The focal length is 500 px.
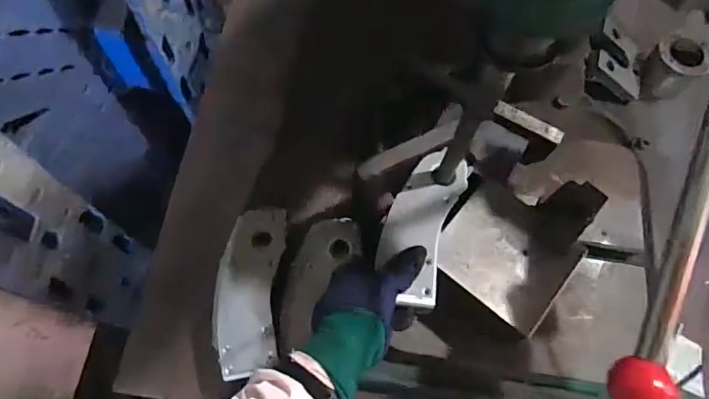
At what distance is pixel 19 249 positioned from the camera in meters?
0.600

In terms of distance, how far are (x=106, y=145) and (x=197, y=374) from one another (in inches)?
20.96

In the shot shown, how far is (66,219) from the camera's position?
68.1 centimetres

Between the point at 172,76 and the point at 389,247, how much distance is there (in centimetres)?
59.3

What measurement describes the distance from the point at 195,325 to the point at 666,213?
0.663 meters

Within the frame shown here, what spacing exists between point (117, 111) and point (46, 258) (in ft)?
1.207

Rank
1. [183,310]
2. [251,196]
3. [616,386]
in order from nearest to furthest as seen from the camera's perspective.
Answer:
[616,386] < [183,310] < [251,196]

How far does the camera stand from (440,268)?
50.0cm

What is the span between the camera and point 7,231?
1.875 feet

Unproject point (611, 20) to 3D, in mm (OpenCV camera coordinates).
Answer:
(376, -262, 734)

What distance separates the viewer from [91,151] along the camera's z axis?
2.946 ft

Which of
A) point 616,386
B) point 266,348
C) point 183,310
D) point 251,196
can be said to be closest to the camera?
point 616,386

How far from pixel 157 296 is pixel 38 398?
59.1cm

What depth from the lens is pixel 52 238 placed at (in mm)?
663

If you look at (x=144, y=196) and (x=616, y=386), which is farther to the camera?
(x=144, y=196)

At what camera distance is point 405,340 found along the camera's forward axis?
54.7cm

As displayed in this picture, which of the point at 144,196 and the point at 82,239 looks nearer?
the point at 82,239

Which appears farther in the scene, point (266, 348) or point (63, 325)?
point (63, 325)

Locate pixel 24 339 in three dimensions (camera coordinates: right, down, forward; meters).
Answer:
(-0.603, 0.256, 0.915)

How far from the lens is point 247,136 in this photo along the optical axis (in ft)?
2.263

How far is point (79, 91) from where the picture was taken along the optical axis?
83.9cm

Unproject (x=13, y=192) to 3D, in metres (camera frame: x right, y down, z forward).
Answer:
(-0.387, -0.008, 0.569)

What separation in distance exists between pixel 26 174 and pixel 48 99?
0.243 meters
